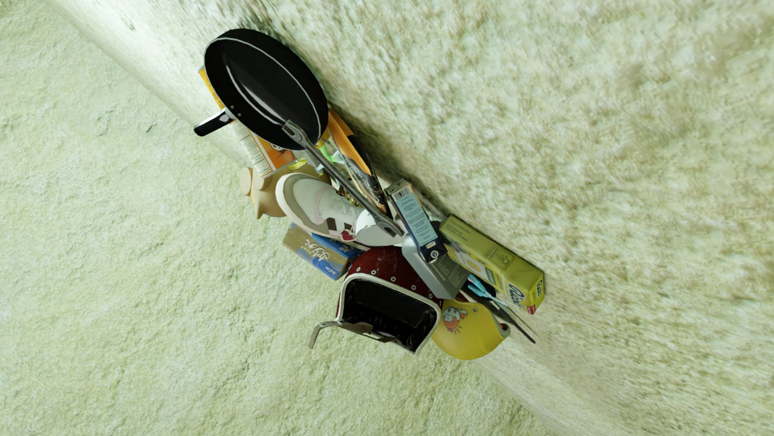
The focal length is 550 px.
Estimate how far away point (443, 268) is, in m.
0.947
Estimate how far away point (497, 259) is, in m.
0.856
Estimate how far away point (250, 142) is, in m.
0.951
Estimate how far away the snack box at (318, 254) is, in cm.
129.6
